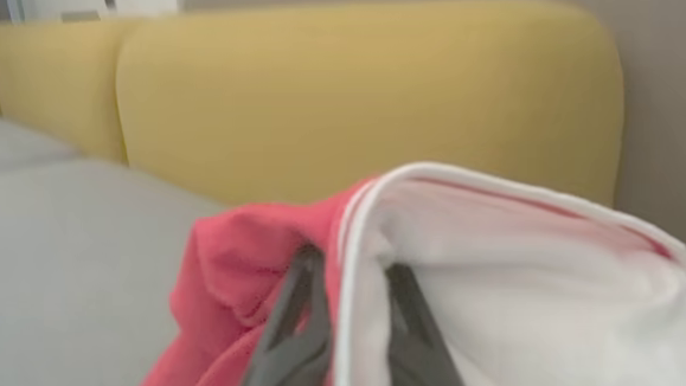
Does the spot at pixel 10,152 appear closer to the camera than the spot at pixel 539,94 in this picture?
[a] No
[b] Yes
[a] No
i need the depth for the spot at pixel 260,123
[a] 166 centimetres
[b] 276 centimetres
[c] 100 centimetres
[c] 100 centimetres
What depth would a depth sensor at the camera report for the spot at pixel 584,84?
[a] 26 centimetres
[b] 44 centimetres
[c] 123 centimetres
[d] 73 centimetres
[d] 73 centimetres
